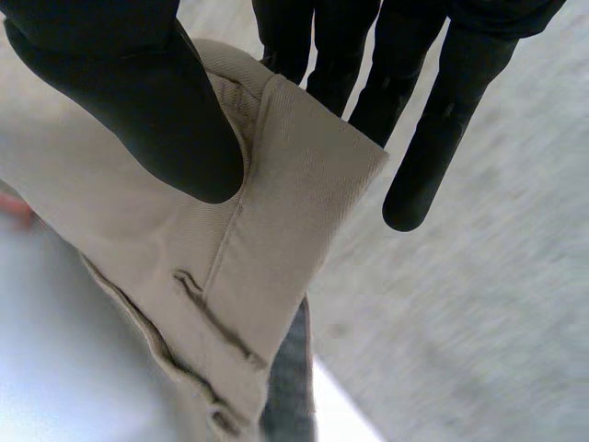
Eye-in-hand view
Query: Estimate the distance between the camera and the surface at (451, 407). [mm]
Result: 506 millimeters
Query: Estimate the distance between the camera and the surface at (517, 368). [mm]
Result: 473 millimeters
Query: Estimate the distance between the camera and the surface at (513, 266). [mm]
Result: 481 millimeters
